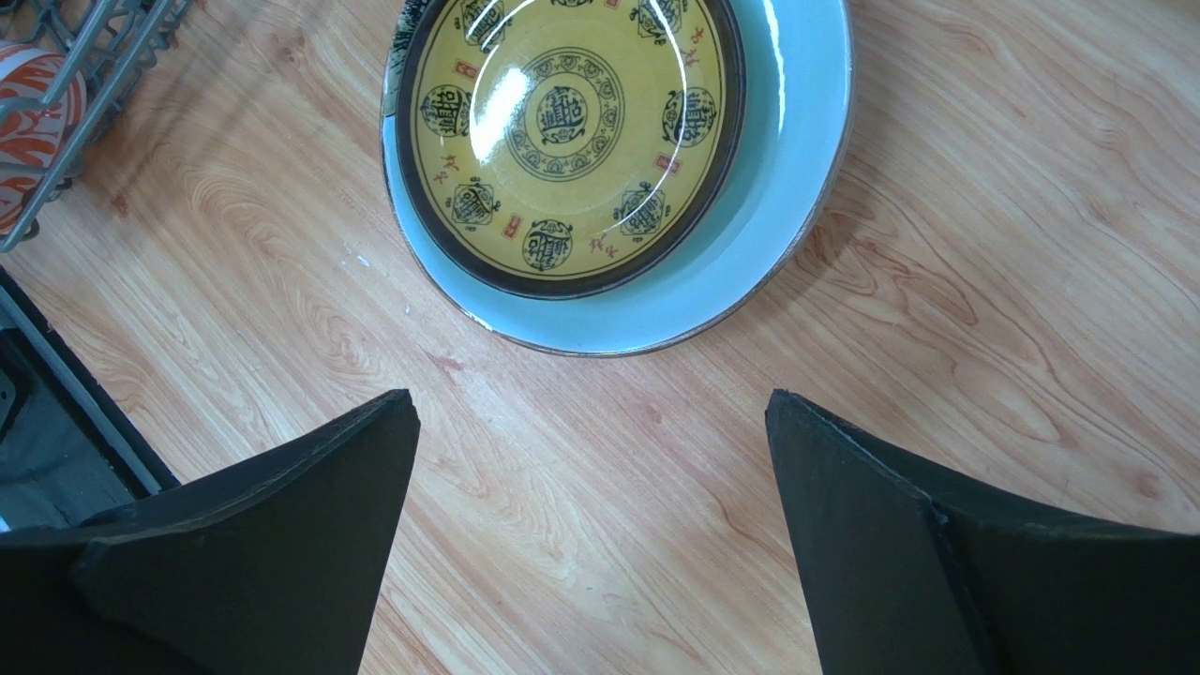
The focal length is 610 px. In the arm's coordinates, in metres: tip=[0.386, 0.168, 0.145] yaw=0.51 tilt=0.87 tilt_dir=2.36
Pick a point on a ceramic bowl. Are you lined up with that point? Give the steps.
Ceramic bowl: pixel (760, 202)
Where the gripper would land if it went straight down: (682, 359)
Error right in the image ~ 0.036 m
Error up in the image ~ 0.061 m
Image right, in the arm's axes = (cos(yaw), sin(yaw)) = (cos(0.51), sin(0.51)) = (0.873, 0.488)
Image up, in the arm's axes = (-sin(yaw), cos(yaw)) = (-0.488, 0.873)
Move = error right * image right + error up * image up = 0.036 * (0.873, 0.488) + 0.061 * (-0.488, 0.873) = (0.002, 0.071) m
New position = tip + move = (0.386, 0.168) + (0.002, 0.071) = (0.388, 0.239) m
Distance to move = sqrt(0.002**2 + 0.071**2) = 0.071 m
Lined up (within 0.02 m)? 0.071 >= 0.02, so no
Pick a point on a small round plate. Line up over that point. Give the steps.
Small round plate: pixel (568, 97)
Where the gripper would land if it went straight down: (682, 359)
Error right in the image ~ -0.042 m
Error up in the image ~ 0.111 m
Image right, in the arm's axes = (cos(yaw), sin(yaw)) = (cos(0.51), sin(0.51)) = (0.873, 0.488)
Image up, in the arm's axes = (-sin(yaw), cos(yaw)) = (-0.488, 0.873)
Move = error right * image right + error up * image up = -0.042 * (0.873, 0.488) + 0.111 * (-0.488, 0.873) = (-0.091, 0.076) m
New position = tip + move = (0.386, 0.168) + (-0.091, 0.076) = (0.295, 0.244) m
Distance to move = sqrt((-0.091)**2 + 0.076**2) = 0.119 m
Lined up already (within 0.02 m)? 0.119 >= 0.02, so no
